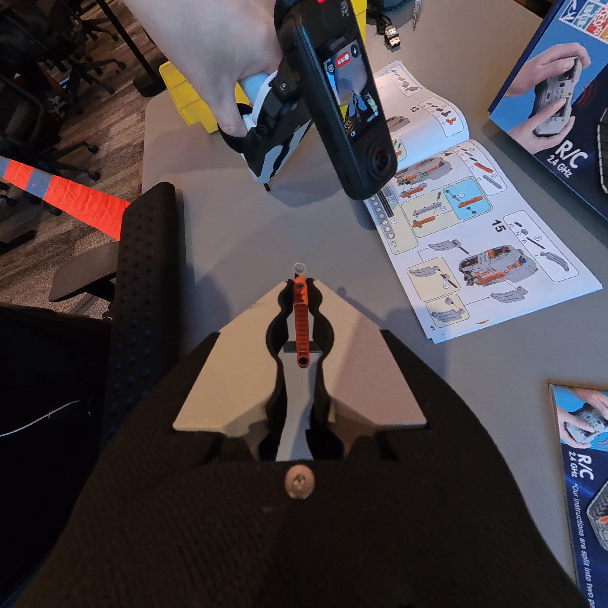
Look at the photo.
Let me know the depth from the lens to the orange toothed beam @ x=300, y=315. 149 millimeters.
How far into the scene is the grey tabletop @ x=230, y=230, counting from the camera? 329 millimeters.
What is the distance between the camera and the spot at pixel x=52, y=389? 271 millimeters.
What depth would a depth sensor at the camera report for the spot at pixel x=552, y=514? 156 millimeters.
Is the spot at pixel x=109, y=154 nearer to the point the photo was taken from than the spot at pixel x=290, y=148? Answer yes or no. No.
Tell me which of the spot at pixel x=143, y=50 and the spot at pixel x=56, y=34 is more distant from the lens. The spot at pixel x=143, y=50.
